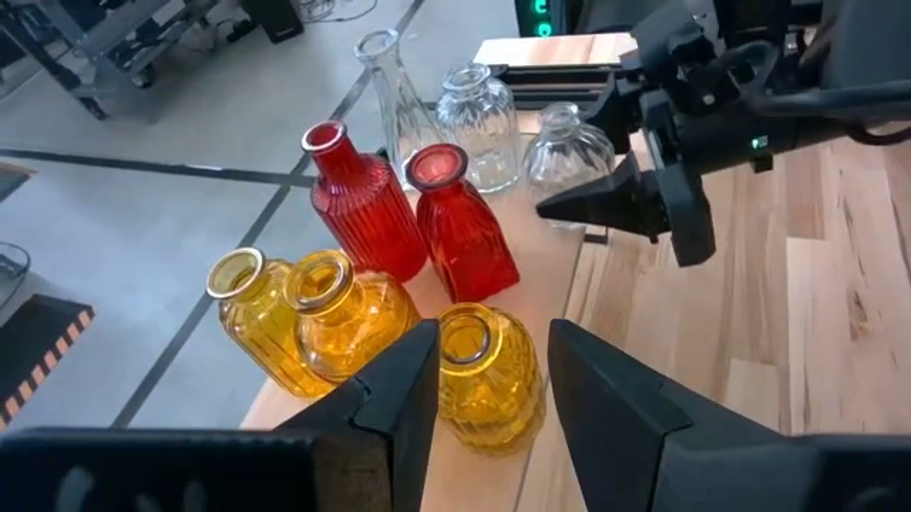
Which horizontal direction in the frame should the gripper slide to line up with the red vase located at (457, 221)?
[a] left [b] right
a
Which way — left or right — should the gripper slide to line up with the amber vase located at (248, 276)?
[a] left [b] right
a
